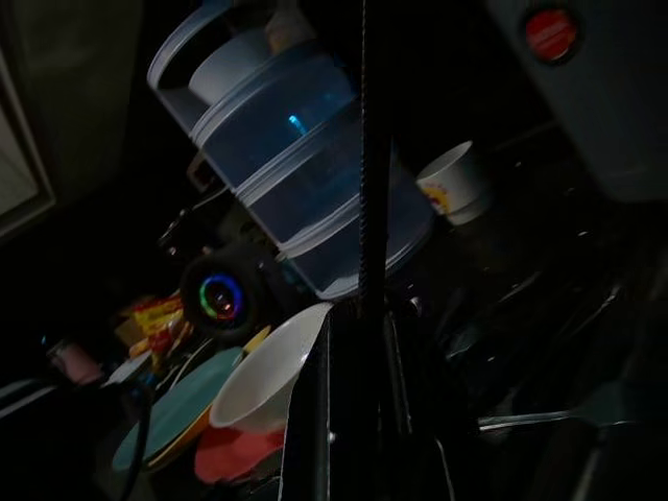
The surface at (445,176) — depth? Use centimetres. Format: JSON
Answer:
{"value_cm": 52.8}
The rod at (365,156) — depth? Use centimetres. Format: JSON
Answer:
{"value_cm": 7.6}
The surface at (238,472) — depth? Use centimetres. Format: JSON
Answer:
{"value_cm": 36.5}
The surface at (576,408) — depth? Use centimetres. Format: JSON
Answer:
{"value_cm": 22.4}
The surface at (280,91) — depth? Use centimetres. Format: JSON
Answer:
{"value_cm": 57.0}
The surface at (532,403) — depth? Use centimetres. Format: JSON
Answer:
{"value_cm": 24.3}
